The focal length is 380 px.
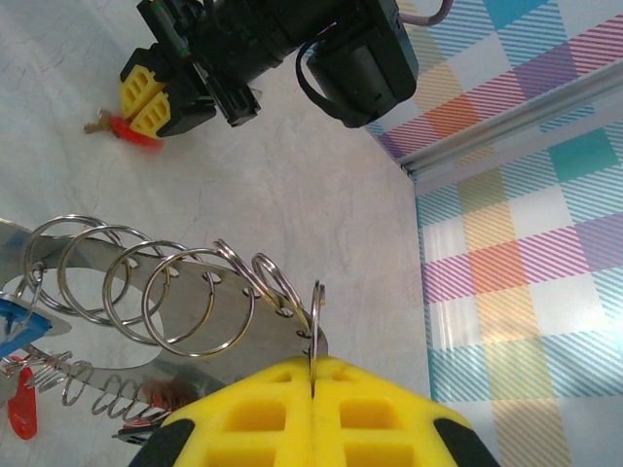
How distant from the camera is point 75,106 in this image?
0.963 feet

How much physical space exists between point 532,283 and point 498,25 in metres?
0.429

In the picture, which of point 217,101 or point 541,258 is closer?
point 217,101

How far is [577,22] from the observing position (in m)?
0.613

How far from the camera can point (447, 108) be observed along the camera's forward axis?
77.5cm

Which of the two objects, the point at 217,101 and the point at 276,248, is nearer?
the point at 217,101

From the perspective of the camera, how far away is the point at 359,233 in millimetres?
583

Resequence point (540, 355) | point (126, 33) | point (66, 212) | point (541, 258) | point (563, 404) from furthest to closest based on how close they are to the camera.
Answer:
point (541, 258), point (540, 355), point (563, 404), point (126, 33), point (66, 212)

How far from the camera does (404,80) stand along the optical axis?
0.274 meters

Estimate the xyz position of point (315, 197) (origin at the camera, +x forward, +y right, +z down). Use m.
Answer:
(0.517, 0.012, -0.050)

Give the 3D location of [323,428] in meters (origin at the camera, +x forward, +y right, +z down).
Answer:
(0.061, 0.003, 0.031)

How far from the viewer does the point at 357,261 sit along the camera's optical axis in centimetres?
55.3

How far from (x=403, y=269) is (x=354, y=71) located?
0.457m

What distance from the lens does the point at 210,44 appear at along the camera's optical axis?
25.7cm

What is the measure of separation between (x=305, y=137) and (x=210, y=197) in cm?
21.8

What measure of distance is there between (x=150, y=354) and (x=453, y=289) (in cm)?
57.4

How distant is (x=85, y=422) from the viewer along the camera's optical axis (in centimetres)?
23.8
